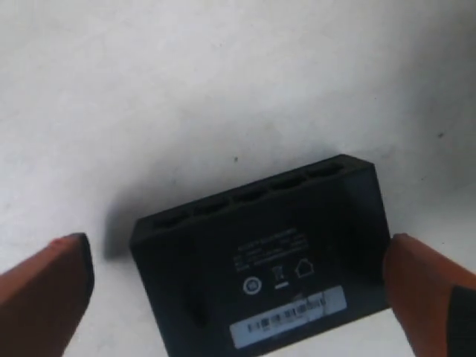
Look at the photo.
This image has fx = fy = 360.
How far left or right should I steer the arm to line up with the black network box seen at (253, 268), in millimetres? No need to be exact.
4 millimeters to the right
